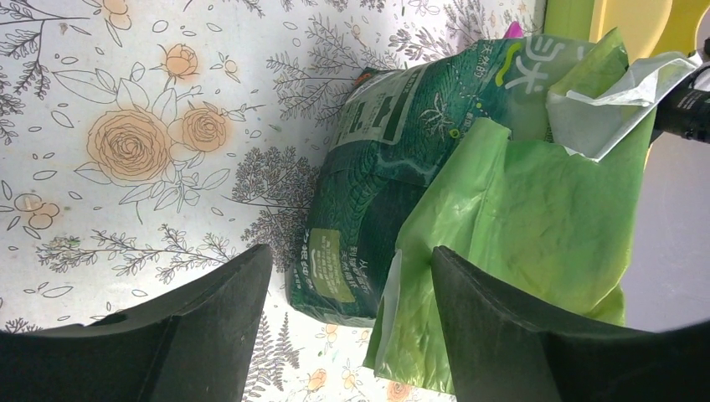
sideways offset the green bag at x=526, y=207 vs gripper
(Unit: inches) 3.3 right
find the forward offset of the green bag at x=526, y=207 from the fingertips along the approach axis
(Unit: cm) 2.9
